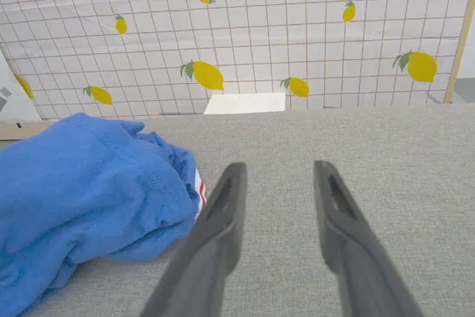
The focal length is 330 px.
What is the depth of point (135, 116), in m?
1.022
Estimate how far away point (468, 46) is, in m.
1.029
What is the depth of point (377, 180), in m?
0.310
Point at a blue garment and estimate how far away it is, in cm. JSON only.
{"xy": [88, 192], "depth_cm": 22.5}
